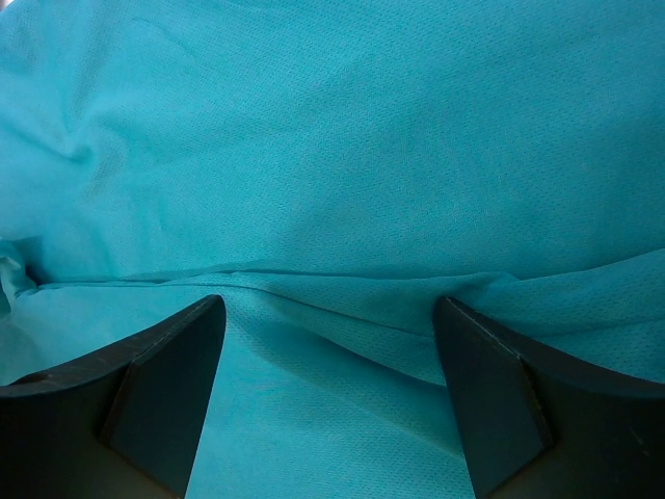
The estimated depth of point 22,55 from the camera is 23.8 cm.
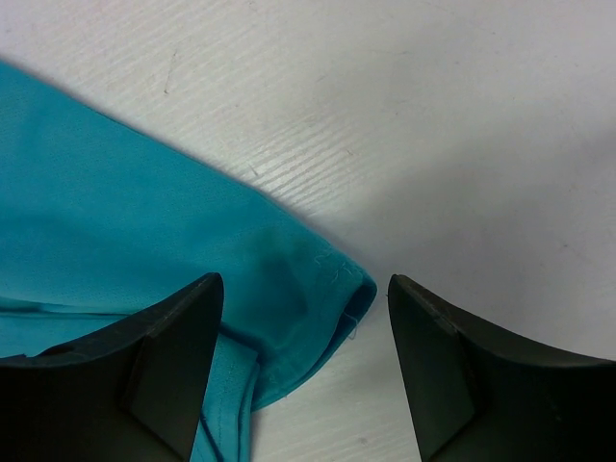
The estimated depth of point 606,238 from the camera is 15.7 cm.
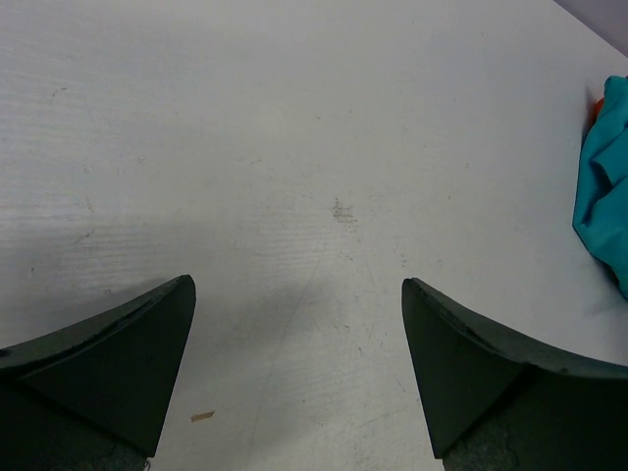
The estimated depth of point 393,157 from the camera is 25.7 cm.
